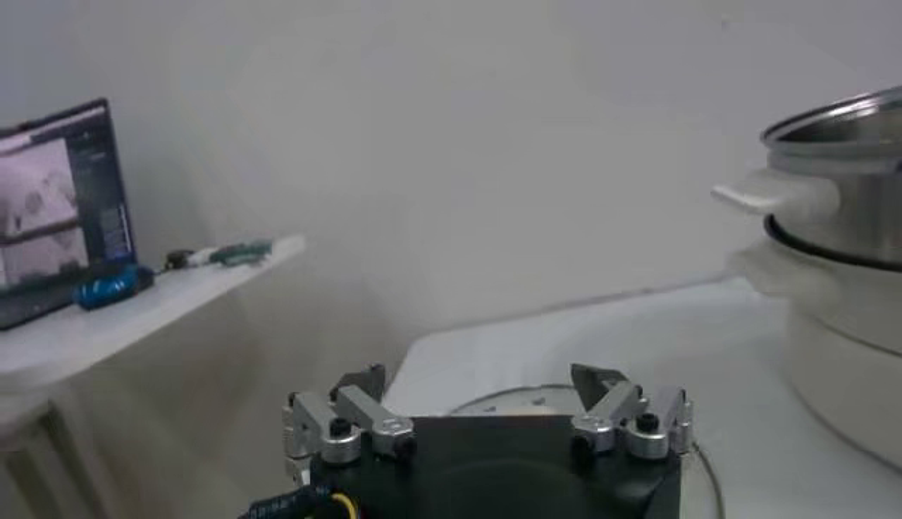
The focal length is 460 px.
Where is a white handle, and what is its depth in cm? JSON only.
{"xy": [787, 278], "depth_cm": 31.2}
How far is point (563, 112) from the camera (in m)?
0.609
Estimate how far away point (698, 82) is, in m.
0.574
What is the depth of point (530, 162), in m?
0.635
